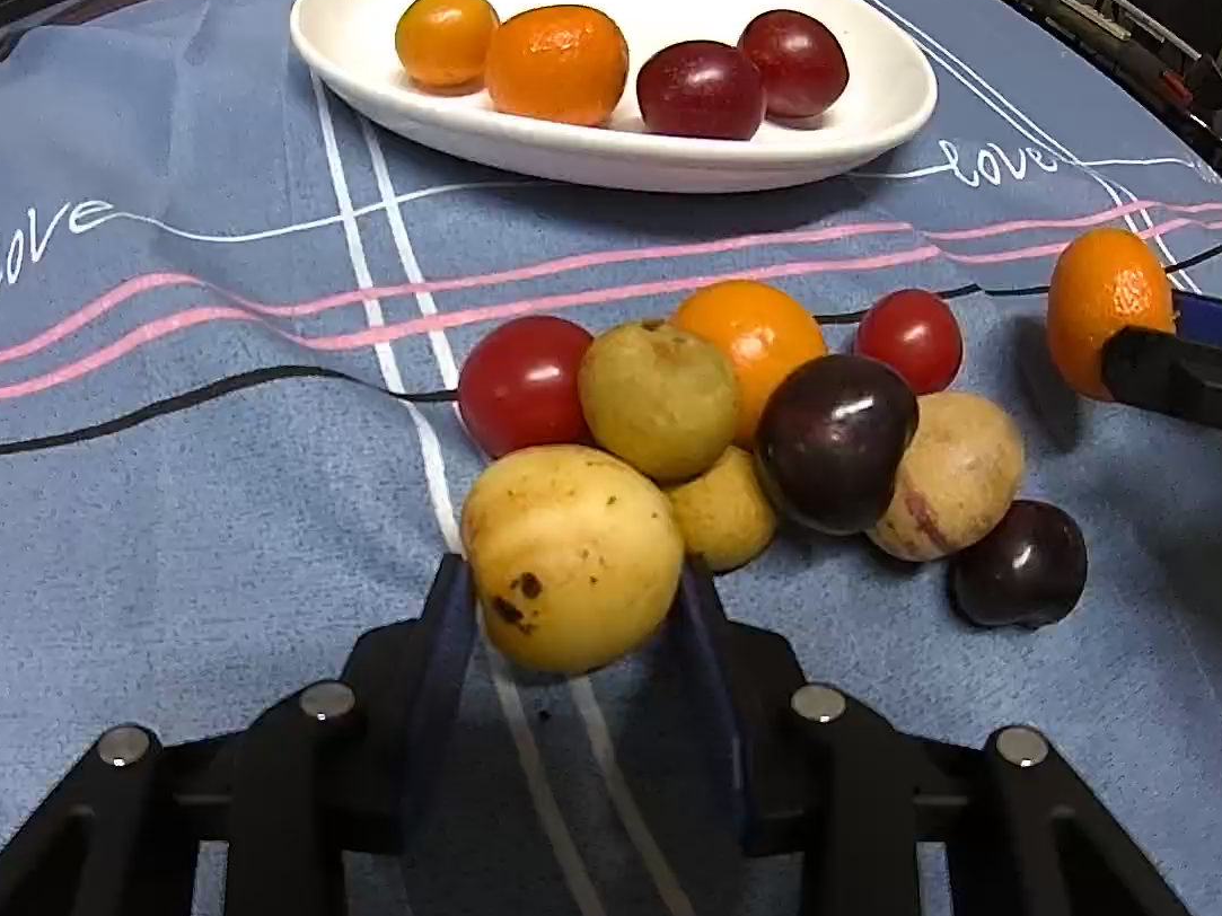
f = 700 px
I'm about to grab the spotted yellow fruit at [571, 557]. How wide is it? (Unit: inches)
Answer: 1.4 in.
